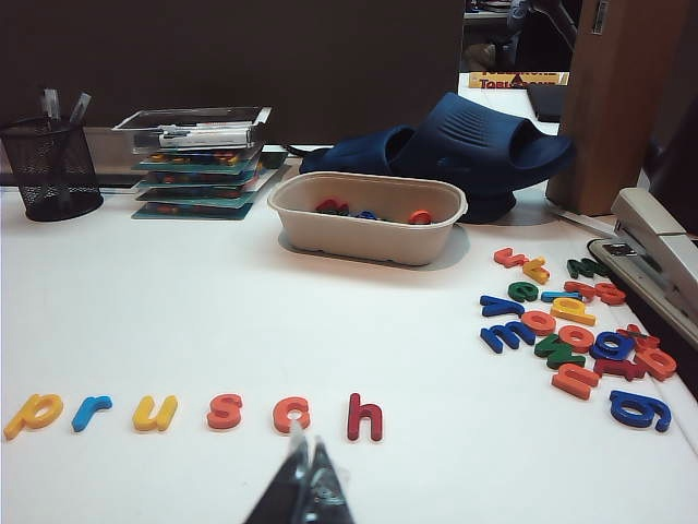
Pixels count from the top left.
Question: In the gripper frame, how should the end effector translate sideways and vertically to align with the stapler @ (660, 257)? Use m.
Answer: Right 0.241 m; down 0.119 m.

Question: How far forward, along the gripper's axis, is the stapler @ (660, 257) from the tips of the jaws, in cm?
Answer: ~27.5 cm.

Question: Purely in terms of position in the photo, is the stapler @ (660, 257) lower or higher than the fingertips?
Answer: Higher.

